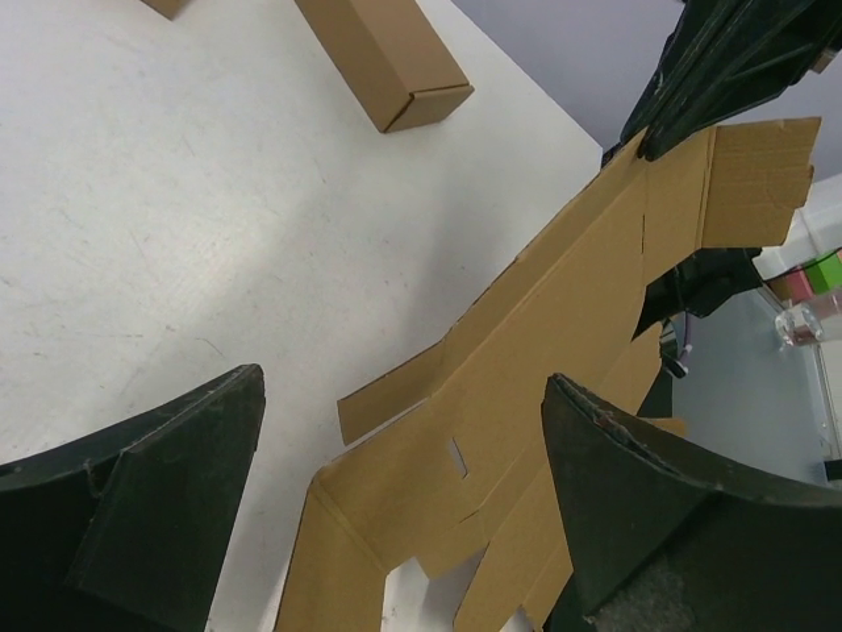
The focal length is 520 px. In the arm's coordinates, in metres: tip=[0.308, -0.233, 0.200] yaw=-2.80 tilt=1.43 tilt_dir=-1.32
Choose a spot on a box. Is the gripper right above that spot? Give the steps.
Box: pixel (384, 46)
Spot straight below the gripper: (355, 409)
Offset right in the picture ≈ 0.044 m
Offset up in the picture ≈ 0.361 m
Picture right, in the arm's axes = (cos(yaw), sin(yaw)) = (cos(-2.80), sin(-2.80)) = (-0.942, -0.335)
Picture up, in the arm's axes = (-sin(yaw), cos(yaw)) = (0.335, -0.942)
Move = offset right × picture right + offset up × picture up = 0.044 × (-0.942, -0.335) + 0.361 × (0.335, -0.942) = (0.079, -0.355) m
Target = tip + move = (0.308, -0.233) + (0.079, -0.355) = (0.387, -0.588) m
Length of the move = √(0.079² + (-0.355)²) = 0.364 m
Lined up (within 0.02 m)? 0.364 ≥ 0.02, so no
